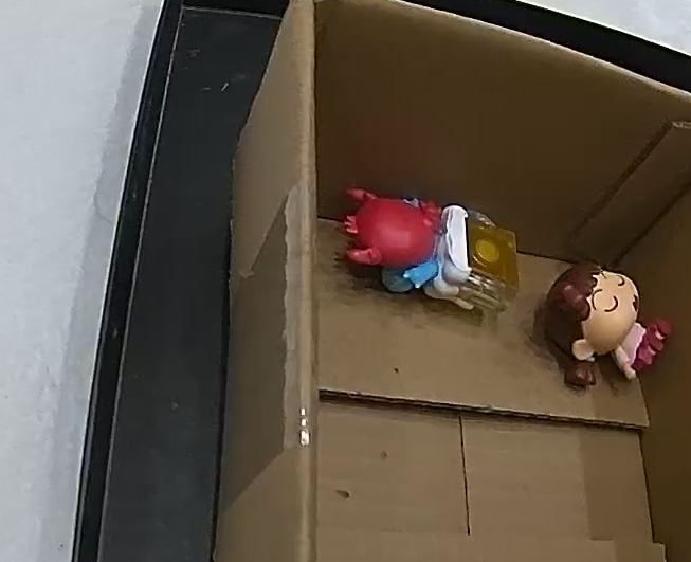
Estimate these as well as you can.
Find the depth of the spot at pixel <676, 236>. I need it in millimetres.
about 266 millimeters

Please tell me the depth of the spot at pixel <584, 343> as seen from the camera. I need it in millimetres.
about 256 millimeters

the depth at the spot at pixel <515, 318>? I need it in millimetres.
about 275 millimeters

